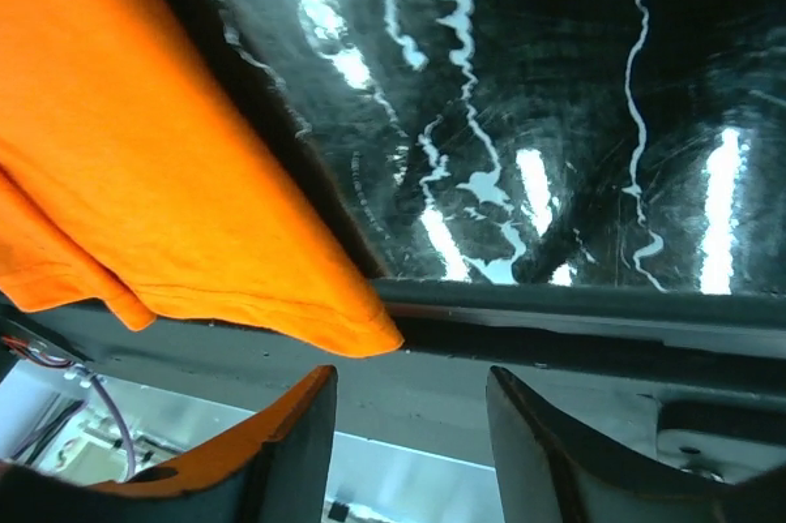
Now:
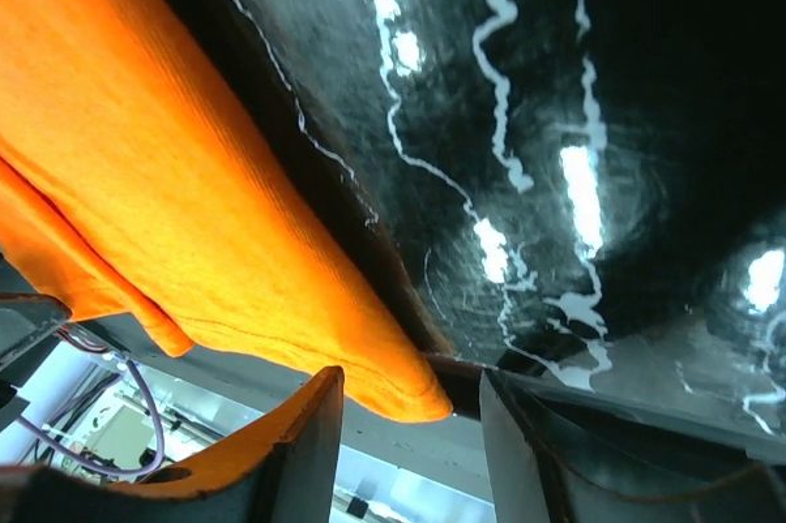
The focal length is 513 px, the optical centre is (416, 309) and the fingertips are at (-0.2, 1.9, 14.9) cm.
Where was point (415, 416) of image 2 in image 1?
[368, 349]
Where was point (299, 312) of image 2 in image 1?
[251, 252]
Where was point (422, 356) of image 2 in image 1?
[367, 281]
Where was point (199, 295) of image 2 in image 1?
[156, 255]
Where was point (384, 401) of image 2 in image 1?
[339, 337]
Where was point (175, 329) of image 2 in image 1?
[135, 301]
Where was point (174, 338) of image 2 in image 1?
[134, 311]
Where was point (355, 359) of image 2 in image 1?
[308, 297]
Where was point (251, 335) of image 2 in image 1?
[209, 293]
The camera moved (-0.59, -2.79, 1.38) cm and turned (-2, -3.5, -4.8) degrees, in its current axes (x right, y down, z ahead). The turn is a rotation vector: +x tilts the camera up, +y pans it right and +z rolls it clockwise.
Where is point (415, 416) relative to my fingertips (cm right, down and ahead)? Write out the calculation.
Same point in image 1: (368, 349)
Lens distortion: small
With the camera's turn undone = (368, 349) rotated by (2, 3.5, 4.8) degrees = (397, 328)
Disparity in y = 328 - 416 = -88 px
Pixels from centre = 328 - 309 = 19 px
Depth = (focal length * move down - pixels from centre * move ahead) / disparity = (513 * (-2.79) - 19 * 1.38) / (-88) = (-1431.27 - 26.22) / (-88) = -1457.49 / (-88) = 16.6 cm
Right of the camera = (x - centre x) * depth / focal length = (415 - 416) * 16.6 / 513 = 0.0 cm
Down from the camera = (y - centre y) * depth / focal length = (416 - 309) * 16.6 / 513 = 3.5 cm
Offset = (right, down, depth) - fingertips = (0.0, 3.5, 16.6) - (-0.2, 1.9, 14.9) = (0.2, 1.6, 1.7) cm
Is that point where the fingertips would close? no
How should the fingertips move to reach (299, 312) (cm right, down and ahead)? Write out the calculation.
Same point in image 1: (251, 252)
Lens distortion: small
With the camera's turn undone = (251, 252) rotated by (2, 3.5, 4.8) degrees = (290, 223)
Disparity in y = 223 - 312 = -89 px
Pixels from centre = 223 - 309 = -86 px
Depth = (focal length * move down - pixels from centre * move ahead) / disparity = (513 * (-2.79) - (-86) * 1.38) / (-89) = (-1431.27 - (-118.68)) / (-89) = -1312.59 / (-89) = 14.7 cm
Right of the camera = (x - centre x) * depth / focal length = (299 - 416) * 14.7 / 513 = -3.4 cm
Down from the camera = (y - centre y) * depth / focal length = (312 - 309) * 14.7 / 513 = 0.1 cm
Offset = (right, down, depth) - fingertips = (-3.4, 0.1, 14.7) - (-0.2, 1.9, 14.9) = (-3.2, -1.8, -0.2) cm
Is that point where the fingertips would close? maybe
